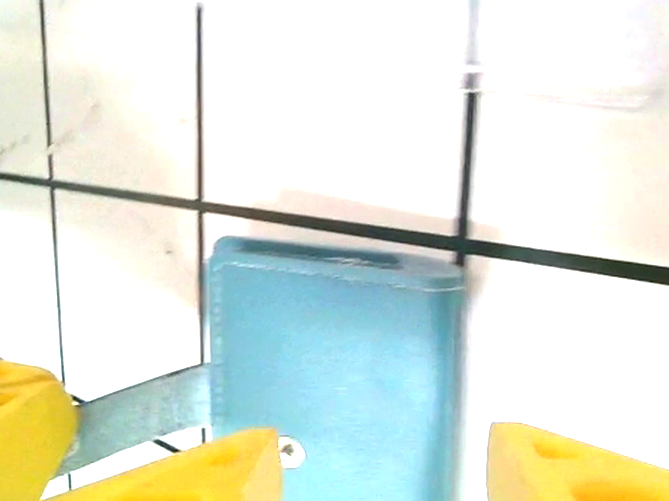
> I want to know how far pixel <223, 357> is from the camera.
I'd estimate 16.5 cm.
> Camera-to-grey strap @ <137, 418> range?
It's roughly 16.5 cm from the lens.
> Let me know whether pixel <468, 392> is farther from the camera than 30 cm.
no
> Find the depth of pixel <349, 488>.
Somewhere near 15.4 cm.
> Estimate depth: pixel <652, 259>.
Estimated at 11.9 cm.
